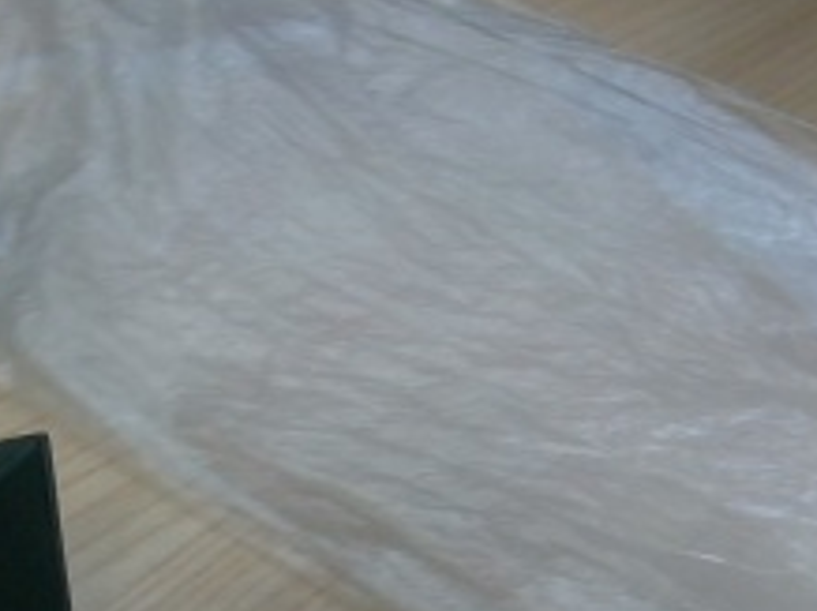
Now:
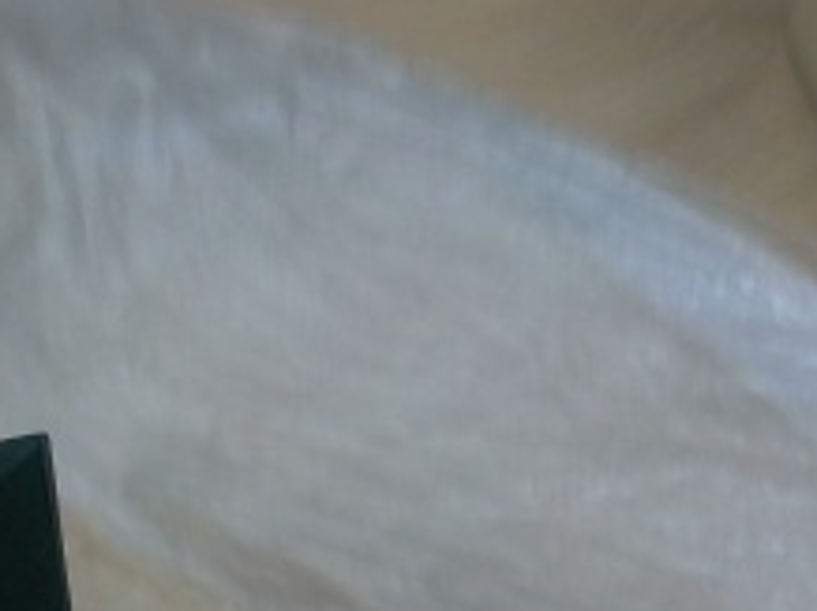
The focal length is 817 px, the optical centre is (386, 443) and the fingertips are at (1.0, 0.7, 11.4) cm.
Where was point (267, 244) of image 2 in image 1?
[319, 167]
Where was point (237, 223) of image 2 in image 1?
[289, 144]
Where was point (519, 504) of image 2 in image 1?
[583, 442]
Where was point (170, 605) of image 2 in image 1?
[220, 534]
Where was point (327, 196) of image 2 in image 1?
[382, 118]
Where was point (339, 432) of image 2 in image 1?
[395, 363]
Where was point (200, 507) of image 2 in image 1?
[252, 435]
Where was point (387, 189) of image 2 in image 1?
[445, 111]
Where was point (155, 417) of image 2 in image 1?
[204, 342]
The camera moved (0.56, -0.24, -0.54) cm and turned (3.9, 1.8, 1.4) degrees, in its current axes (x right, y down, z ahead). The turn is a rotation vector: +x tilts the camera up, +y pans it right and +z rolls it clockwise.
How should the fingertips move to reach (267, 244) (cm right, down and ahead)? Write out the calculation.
Match in image 1: (319, 167)
Lens distortion: small
Without the rotation = (319, 167) rotated by (-3.9, -1.8, -1.4) degrees = (289, 229)
Shift in x = 289 - 267 = 22 px
Pixels from centre = 289 - 386 = -97 px
Depth = (focal length * move right - pixels from centre * move ahead) / shift = (817 * 0.56 - (-97) * (-0.54)) / 22 = (457.52 - 52.38) / 22 = 405.14 / 22 = 18.4 cm
Right of the camera = (x - centre x) * depth / focal length = (267 - 386) * 18.4 / 817 = -2.7 cm
Down from the camera = (y - centre y) * depth / focal length = (244 - 443) * 18.4 / 817 = -4.5 cm
From the fingertips = (right, down, depth) - fingertips = (-2.7, -4.5, 18.4) - (1.0, 0.7, 11.4) = (-3.7, -5.2, 7.0) cm
If I closed now, would that point be between the fingertips? no
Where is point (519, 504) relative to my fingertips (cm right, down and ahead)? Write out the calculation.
Match in image 1: (583, 442)
Lens distortion: small
Without the rotation = (583, 442) rotated by (-3.9, -1.8, -1.4) degrees = (557, 493)
Shift in x = 557 - 519 = 38 px
Pixels from centre = 557 - 386 = 171 px
Depth = (focal length * move right - pixels from centre * move ahead) / shift = (817 * 0.56 - 171 * (-0.54)) / 38 = (457.52 - (-92.34)) / 38 = 549.86 / 38 = 14.5 cm
Right of the camera = (x - centre x) * depth / focal length = (519 - 386) * 14.5 / 817 = 2.4 cm
Down from the camera = (y - centre y) * depth / focal length = (504 - 443) * 14.5 / 817 = 1.1 cm
From the fingertips = (right, down, depth) - fingertips = (2.4, 1.1, 14.5) - (1.0, 0.7, 11.4) = (1.4, 0.4, 3.1) cm
If I closed now, would that point be between the fingertips? no
